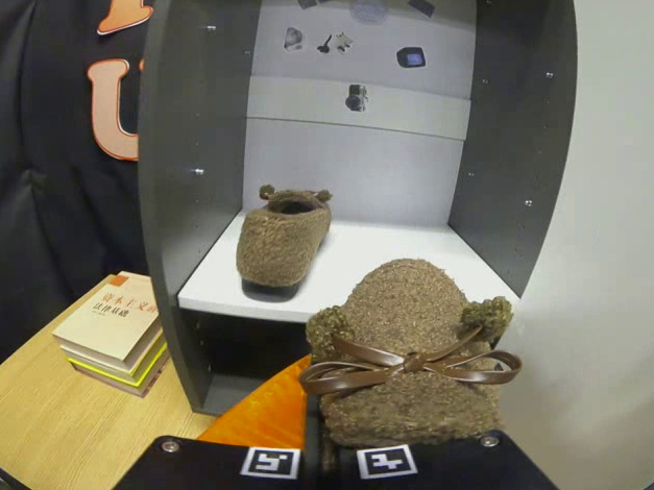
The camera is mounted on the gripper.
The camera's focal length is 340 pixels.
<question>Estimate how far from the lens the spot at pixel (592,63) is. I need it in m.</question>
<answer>About 0.177 m.</answer>
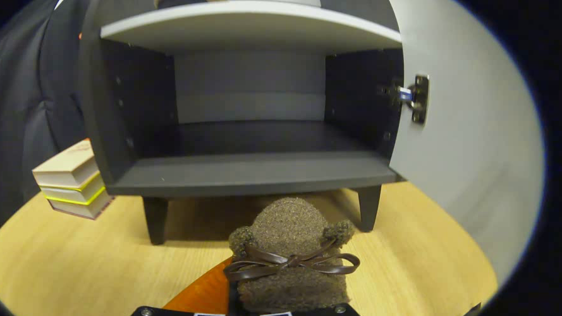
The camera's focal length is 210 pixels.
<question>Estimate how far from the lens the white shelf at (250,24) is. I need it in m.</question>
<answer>About 0.188 m.</answer>
